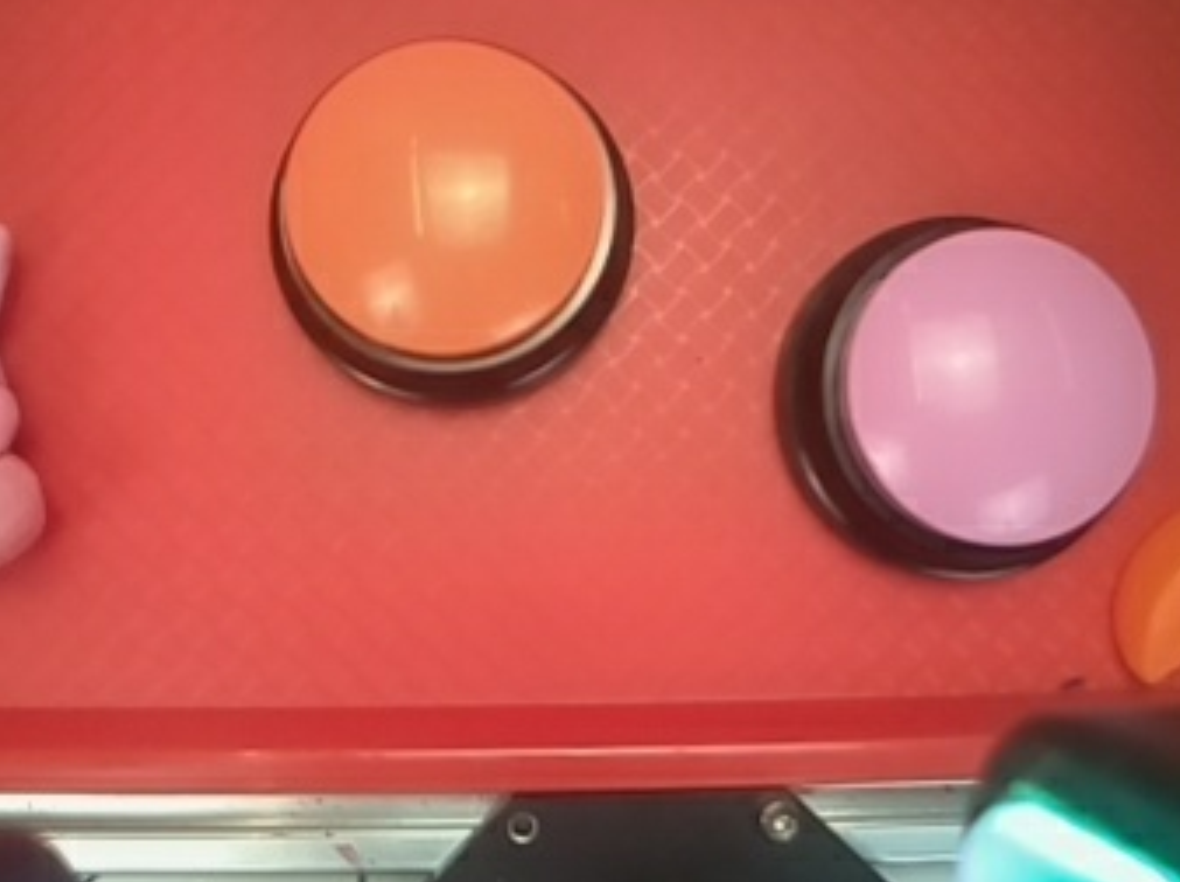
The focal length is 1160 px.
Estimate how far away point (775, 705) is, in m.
0.278
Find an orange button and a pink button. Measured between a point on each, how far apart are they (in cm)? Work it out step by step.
Orange button: at (453, 218), depth ≈ 25.4 cm
Pink button: at (992, 390), depth ≈ 25.1 cm
Offset in the image plane ≈ 12.4 cm
Depth offset = 25.4 − 25.1 = 0.3 cm
Straight-line distance = √(offset in the image plane² + depth offset²) = √(12.4² + 0.3²) = 12.4 cm
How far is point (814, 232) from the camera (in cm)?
28.8
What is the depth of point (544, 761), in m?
0.265
